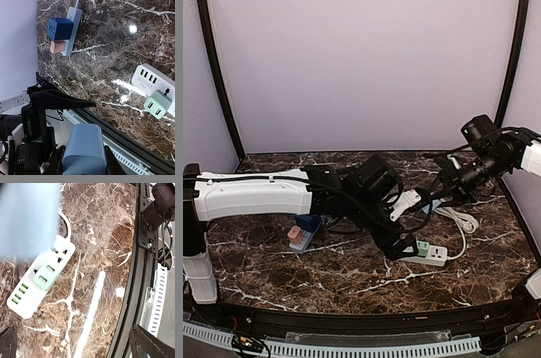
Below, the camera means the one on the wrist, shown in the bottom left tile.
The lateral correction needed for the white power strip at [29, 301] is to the left.
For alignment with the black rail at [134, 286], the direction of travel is right.
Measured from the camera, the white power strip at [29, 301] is 0.211 metres away.
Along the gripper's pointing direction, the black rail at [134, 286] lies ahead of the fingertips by 0.175 metres.
